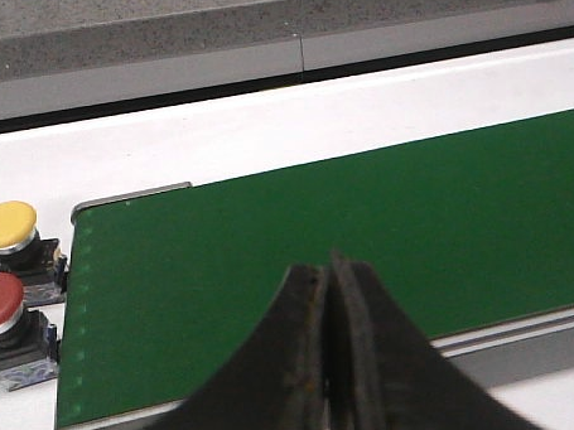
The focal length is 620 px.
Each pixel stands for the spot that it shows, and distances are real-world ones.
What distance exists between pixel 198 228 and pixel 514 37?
1.300 feet

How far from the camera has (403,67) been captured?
60.4 centimetres

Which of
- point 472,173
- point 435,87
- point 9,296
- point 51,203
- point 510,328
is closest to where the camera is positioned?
point 510,328

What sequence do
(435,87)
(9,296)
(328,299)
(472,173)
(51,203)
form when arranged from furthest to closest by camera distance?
(435,87)
(51,203)
(472,173)
(9,296)
(328,299)

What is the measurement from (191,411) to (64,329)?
310 mm

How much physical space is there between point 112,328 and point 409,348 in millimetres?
293

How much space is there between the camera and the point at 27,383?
41.0 centimetres

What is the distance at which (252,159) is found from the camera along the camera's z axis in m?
0.534

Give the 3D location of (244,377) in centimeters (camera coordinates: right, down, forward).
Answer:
(-0.5, 2.0, 7.9)

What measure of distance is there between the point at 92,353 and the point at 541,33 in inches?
20.09

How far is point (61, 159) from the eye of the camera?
0.559 m

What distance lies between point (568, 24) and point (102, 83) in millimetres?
459

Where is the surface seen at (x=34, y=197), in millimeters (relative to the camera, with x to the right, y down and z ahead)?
(-209, -16, 531)

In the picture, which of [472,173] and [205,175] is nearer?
[472,173]

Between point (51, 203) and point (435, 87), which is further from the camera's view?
point (435, 87)

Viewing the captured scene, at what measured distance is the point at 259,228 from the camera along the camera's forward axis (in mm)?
390

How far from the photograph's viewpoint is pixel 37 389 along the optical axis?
16.27 inches

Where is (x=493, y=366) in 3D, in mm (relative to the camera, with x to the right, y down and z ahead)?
(119, 86, 358)

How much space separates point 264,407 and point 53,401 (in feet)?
1.235

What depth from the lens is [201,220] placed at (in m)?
0.400

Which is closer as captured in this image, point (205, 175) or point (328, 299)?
point (328, 299)

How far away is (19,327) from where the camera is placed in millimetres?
382

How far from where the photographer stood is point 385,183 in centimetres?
40.4
